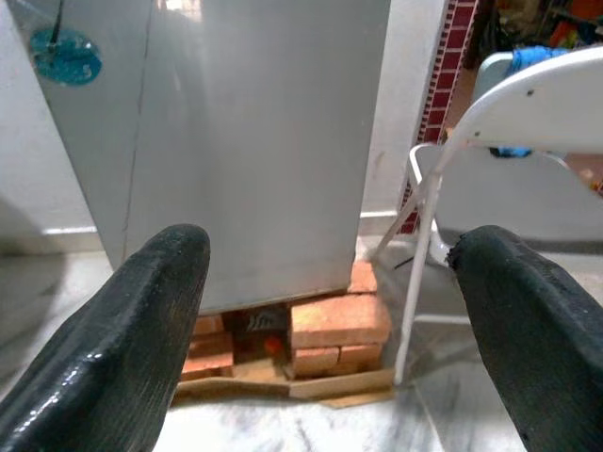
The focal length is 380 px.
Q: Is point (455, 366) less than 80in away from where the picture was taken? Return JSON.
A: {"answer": true}
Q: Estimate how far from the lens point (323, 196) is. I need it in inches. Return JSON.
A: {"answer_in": 26.2}
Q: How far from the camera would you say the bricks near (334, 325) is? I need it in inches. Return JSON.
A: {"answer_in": 31.1}
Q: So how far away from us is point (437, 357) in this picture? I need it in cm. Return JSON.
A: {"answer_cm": 93.4}
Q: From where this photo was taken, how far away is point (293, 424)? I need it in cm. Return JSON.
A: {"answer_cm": 81.1}
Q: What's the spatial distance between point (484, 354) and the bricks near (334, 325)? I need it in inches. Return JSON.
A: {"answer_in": 28.5}
